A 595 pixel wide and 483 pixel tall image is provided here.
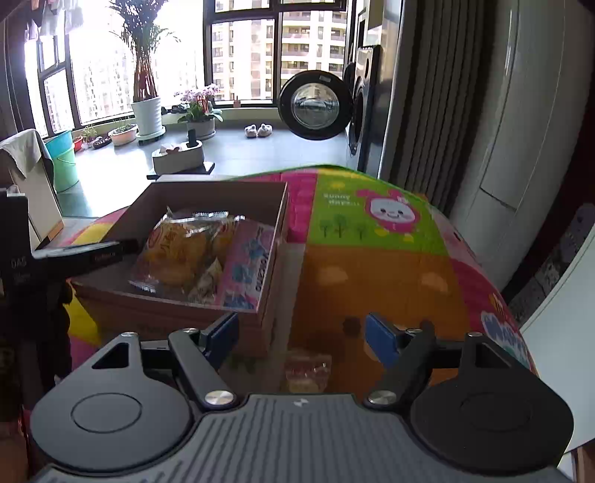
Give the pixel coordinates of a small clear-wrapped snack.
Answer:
[307,366]

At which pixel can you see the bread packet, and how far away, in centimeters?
(182, 253), 25.3 centimeters

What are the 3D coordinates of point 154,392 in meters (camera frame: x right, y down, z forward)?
(-0.035, 0.034, 0.053)

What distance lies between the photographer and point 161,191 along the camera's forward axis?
1.139 ft

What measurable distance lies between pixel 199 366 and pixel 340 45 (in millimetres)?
2808

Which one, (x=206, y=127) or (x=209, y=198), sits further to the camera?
(x=206, y=127)

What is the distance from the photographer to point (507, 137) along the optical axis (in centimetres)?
56.7

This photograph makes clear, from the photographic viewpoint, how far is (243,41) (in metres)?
2.062

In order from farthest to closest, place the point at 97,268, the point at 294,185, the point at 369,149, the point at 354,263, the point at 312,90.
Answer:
the point at 312,90
the point at 369,149
the point at 294,185
the point at 354,263
the point at 97,268

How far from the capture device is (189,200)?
0.354 metres

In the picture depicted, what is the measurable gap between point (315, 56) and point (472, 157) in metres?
2.103

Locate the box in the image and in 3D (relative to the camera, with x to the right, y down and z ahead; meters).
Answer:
[167,316], at (-0.106, 0.053, 0.201)

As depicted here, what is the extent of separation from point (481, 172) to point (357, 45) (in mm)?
1836

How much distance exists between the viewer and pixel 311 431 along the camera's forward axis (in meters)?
0.047

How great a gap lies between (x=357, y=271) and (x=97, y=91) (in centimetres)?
377.3

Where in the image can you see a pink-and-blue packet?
[245, 268]

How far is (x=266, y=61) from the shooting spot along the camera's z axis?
2.211 meters

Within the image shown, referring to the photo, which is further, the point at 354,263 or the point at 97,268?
the point at 354,263

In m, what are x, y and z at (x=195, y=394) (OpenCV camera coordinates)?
(-0.026, 0.035, 0.058)

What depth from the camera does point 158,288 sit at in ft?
0.811

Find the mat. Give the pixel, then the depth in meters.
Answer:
(372,268), 0.321 meters

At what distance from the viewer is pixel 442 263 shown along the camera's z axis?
1.081ft
